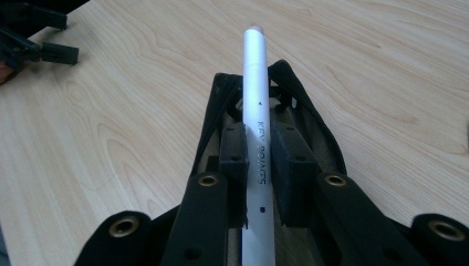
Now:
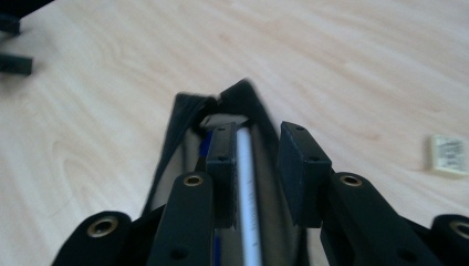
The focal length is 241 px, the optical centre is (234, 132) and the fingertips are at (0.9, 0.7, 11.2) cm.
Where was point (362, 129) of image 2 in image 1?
[397, 112]
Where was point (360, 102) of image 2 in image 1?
[395, 86]
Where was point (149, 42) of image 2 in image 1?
[183, 32]
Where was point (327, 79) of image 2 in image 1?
[361, 63]
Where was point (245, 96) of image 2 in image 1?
[281, 75]
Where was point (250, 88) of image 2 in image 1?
[286, 67]
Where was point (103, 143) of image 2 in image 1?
[142, 125]
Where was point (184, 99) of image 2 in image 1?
[223, 78]
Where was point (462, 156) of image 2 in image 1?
out of view
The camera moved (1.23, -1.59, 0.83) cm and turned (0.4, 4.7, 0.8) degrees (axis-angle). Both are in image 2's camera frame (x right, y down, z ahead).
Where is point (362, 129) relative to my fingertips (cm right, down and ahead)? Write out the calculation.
Match in image 1: (397, 112)
Lens distortion: small
Without the rotation = (397, 112) rotated by (-0.4, -4.7, -0.8) degrees = (369, 113)
Disparity in y = 113 − 129 = -16 px
Pixels from centre = 113 − 132 = -19 px
Depth = (focal length × move down − pixels from centre × move ahead) / disparity = (241 × (-1.59) − (-19) × 0.83) / (-16) = (-383.19 − (-15.77)) / (-16) = -367.42 / (-16) = 23.0 cm
Right of the camera = (x − centre x) × depth / focal length = (362 − 234) × 23.0 / 241 = 12.2 cm
Down from the camera = (y − centre y) × depth / focal length = (129 − 132) × 23.0 / 241 = -0.3 cm
From the fingertips = (right, down, depth) − fingertips = (12.2, -0.3, 23.0) − (0.9, 0.7, 11.2) = (11.3, -1.0, 11.8) cm
Between the fingers? no
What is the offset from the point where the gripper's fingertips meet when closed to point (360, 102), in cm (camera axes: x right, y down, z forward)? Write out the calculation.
Match in image 1: (395, 86)
Lens distortion: small
Without the rotation = (395, 86) rotated by (-0.4, -4.7, -0.8) degrees = (367, 88)
Disparity in y = 88 − 102 = -14 px
Pixels from centre = 88 − 132 = -44 px
Depth = (focal length × move down − pixels from centre × move ahead) / disparity = (241 × (-1.59) − (-44) × 0.83) / (-14) = (-383.19 − (-36.52)) / (-14) = -346.67 / (-14) = 24.8 cm
Right of the camera = (x − centre x) × depth / focal length = (360 − 234) × 24.8 / 241 = 13.0 cm
Down from the camera = (y − centre y) × depth / focal length = (102 − 132) × 24.8 / 241 = -3.1 cm
From the fingertips = (right, down, depth) − fingertips = (13.0, -3.1, 24.8) − (0.9, 0.7, 11.2) = (12.1, -3.8, 13.6) cm
Between the fingers? no
